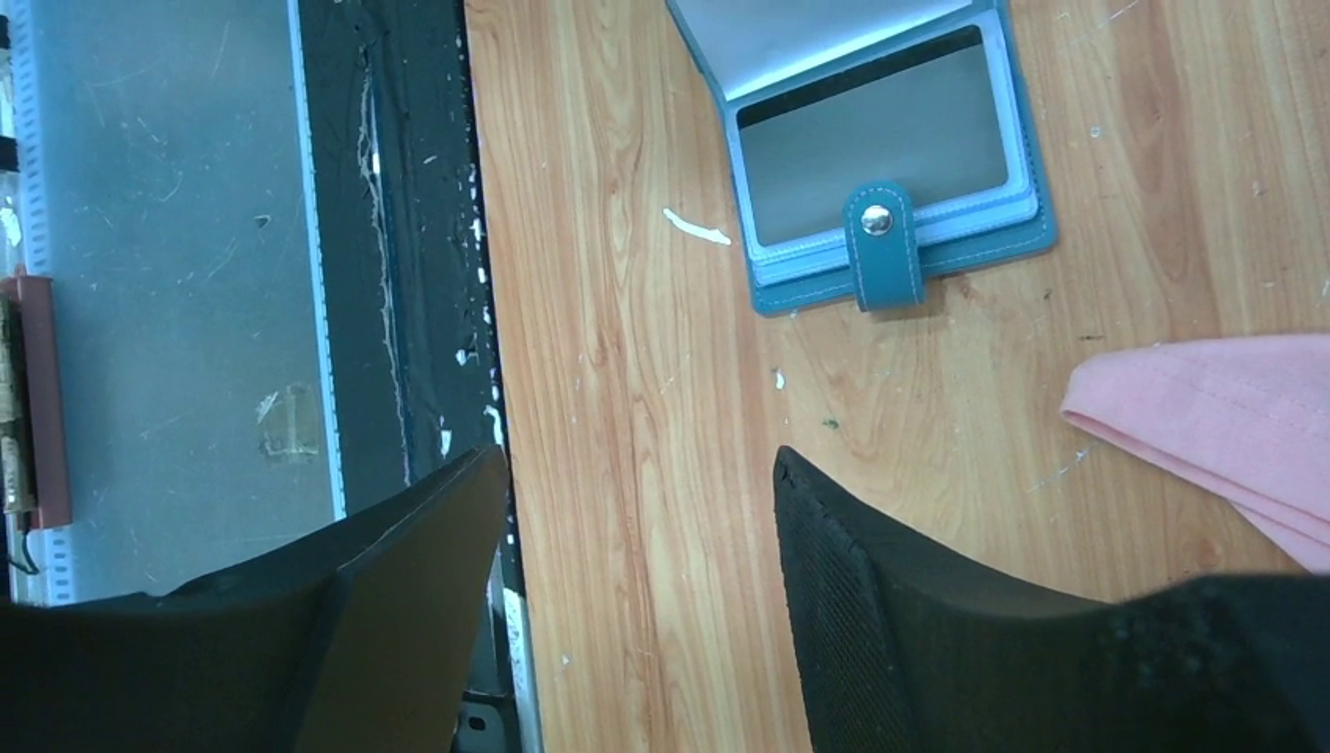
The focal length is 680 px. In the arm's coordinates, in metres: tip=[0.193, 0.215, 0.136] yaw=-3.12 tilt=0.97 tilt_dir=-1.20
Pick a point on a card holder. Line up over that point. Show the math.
Card holder: pixel (888, 105)
Where the gripper would land: (786, 431)
Gap right in the picture ≈ 0.040 m
Gap up in the picture ≈ 0.113 m
Picture right, in the arm's axes = (cos(yaw), sin(yaw)) = (cos(-3.12), sin(-3.12)) = (-1.000, -0.022)
Picture up, in the arm's axes = (-sin(yaw), cos(yaw)) = (0.022, -1.000)
Move = gap right × picture right + gap up × picture up = 0.040 × (-1.000, -0.022) + 0.113 × (0.022, -1.000) = (-0.038, -0.114) m
New position = tip + move = (0.193, 0.215) + (-0.038, -0.114) = (0.155, 0.101) m
Distance to move = √((-0.038)² + (-0.114)²) = 0.120 m
Lined up before moving (within 0.02 m)? 0.120 ≥ 0.02, so no
